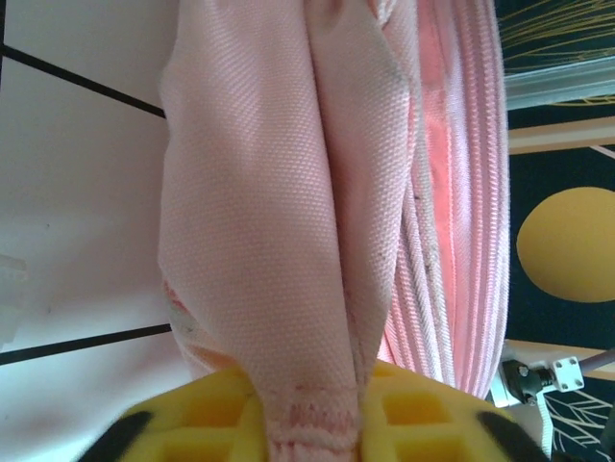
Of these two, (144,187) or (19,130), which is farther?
(144,187)

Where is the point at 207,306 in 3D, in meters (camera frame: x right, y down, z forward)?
(-0.021, 0.015, 0.080)

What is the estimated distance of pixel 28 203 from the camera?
129 mm

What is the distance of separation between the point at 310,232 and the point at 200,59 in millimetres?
53

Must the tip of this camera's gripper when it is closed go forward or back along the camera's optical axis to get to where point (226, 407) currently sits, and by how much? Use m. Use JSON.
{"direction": "back", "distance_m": 0.022}

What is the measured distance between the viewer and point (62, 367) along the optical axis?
0.453ft

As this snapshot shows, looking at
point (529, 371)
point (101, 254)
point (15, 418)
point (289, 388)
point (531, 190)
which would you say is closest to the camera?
point (289, 388)

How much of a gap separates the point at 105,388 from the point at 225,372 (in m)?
0.103

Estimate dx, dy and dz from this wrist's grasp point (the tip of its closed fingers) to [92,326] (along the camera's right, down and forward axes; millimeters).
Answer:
(-85, 2, 54)

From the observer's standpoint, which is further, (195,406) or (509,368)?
(509,368)

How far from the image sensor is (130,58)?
0.163 meters

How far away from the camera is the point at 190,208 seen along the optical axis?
0.282 feet

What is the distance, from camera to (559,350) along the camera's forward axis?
1.922 feet

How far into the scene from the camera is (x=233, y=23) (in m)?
0.097

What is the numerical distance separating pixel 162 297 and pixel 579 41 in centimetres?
62.7

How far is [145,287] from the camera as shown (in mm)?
169

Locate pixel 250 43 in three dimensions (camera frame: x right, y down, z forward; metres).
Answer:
(-0.014, -0.048, 0.095)

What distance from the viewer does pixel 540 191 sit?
2.011 feet

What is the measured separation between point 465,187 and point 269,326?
0.357 ft

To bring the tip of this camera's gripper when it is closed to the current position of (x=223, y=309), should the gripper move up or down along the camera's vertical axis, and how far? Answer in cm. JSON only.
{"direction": "up", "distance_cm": 1.9}

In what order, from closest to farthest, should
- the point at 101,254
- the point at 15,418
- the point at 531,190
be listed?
the point at 15,418 < the point at 101,254 < the point at 531,190

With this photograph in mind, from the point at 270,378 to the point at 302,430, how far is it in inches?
0.44

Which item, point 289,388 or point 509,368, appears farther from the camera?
point 509,368

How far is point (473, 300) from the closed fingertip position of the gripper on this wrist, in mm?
87

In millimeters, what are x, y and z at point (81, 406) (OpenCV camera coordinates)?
(-86, 66, 144)

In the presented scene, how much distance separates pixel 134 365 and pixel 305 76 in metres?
0.140

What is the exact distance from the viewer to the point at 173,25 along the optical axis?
0.600 feet
